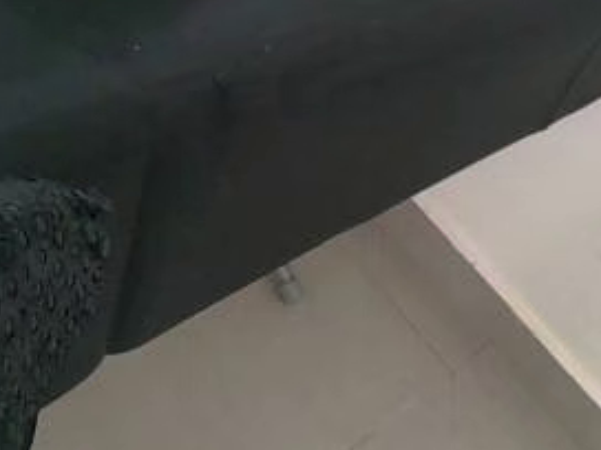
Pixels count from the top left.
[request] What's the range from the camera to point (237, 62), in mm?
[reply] 253 mm
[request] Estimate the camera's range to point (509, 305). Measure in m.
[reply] 1.054 m
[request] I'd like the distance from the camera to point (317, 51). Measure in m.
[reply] 0.271 m
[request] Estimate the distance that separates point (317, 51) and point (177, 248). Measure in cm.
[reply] 7.6 cm
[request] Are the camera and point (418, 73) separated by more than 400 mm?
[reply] no
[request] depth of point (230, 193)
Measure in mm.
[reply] 283 mm
